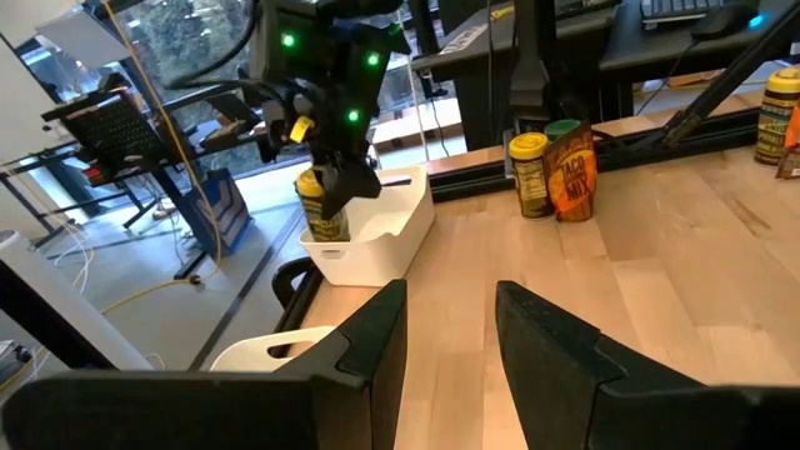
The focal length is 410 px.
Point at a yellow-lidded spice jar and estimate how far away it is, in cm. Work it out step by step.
Location: (529, 144)
Edges: (527, 133), (535, 217)
Size in pixels = √((535 − 527)² + (217 − 133)²) = 84 px
Physical size ≈ 11.4 cm
Distance = focal length × physical size / size in pixels = 410 × 11.4 / 84 = 55.6 cm
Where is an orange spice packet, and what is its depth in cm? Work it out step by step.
Location: (570, 160)
Edges: (566, 133), (577, 220)
Size in pixels = √((577 − 566)² + (220 − 133)²) = 88 px
Physical size ≈ 11.3 cm
Distance = focal length × physical size / size in pixels = 410 × 11.3 / 88 = 52.6 cm
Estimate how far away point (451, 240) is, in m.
0.577
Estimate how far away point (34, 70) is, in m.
3.171
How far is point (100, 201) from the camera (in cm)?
374.3
